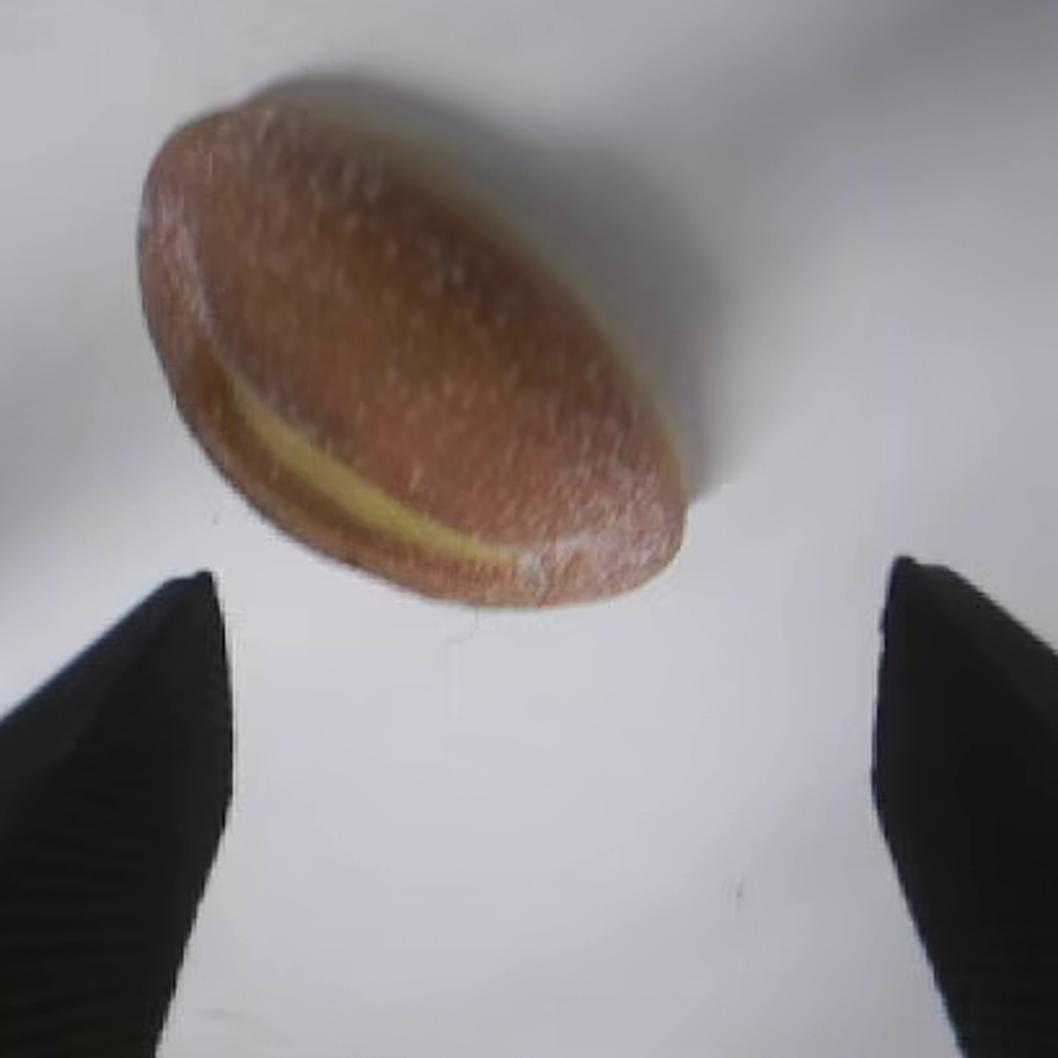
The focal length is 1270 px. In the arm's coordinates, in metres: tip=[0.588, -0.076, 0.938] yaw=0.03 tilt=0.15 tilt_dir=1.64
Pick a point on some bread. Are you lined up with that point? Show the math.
Bread: pixel (402, 366)
Going straight down, the gripper lands at: (544, 433)
Gap right in the picture ≈ -0.021 m
Gap up in the picture ≈ 0.012 m
Picture right, in the arm's axes = (cos(yaw), sin(yaw)) = (cos(0.03), sin(0.03)) = (1.000, 0.030)
Picture up, in the arm's axes = (-sin(yaw), cos(yaw)) = (-0.030, 1.000)
Move = gap right × picture right + gap up × picture up = -0.021 × (1.000, 0.030) + 0.012 × (-0.030, 1.000) = (-0.021, 0.011) m
New position = tip + move = (0.588, -0.076) + (-0.021, 0.011) = (0.567, -0.065) m
Length of the move = √((-0.021)² + 0.011²) = 0.024 m
Lined up (within 0.02 m)? 0.024 ≥ 0.02, so no
